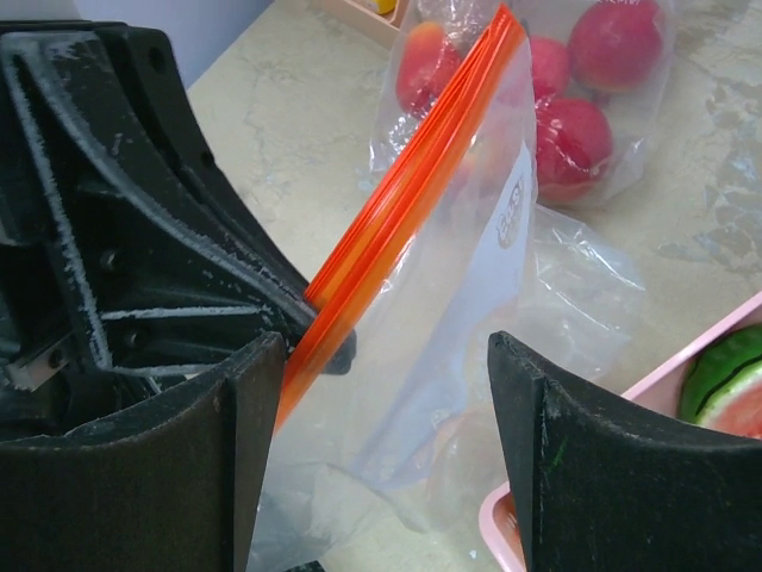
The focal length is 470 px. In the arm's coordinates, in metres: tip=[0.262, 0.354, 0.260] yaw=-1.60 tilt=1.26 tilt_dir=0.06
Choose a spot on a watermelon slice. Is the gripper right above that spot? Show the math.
Watermelon slice: at (720, 399)
Where the gripper would land: (476, 414)
Error right in the image ≈ 0.154 m
Error up in the image ≈ -0.002 m
Image right, in the arm's axes = (cos(yaw), sin(yaw)) = (cos(-1.60), sin(-1.60)) = (-0.029, -1.000)
Image up, in the arm's axes = (-sin(yaw), cos(yaw)) = (1.000, -0.029)
Move = error right × image right + error up × image up = 0.154 × (-0.029, -1.000) + (-0.002) × (1.000, -0.029) = (-0.006, -0.154) m
Goal = tip + move = (0.262, 0.354) + (-0.006, -0.154) = (0.256, 0.200) m
Length of the move = √((-0.006)² + (-0.154)²) = 0.154 m
Lined up (within 0.02 m)? 0.154 ≥ 0.02, so no
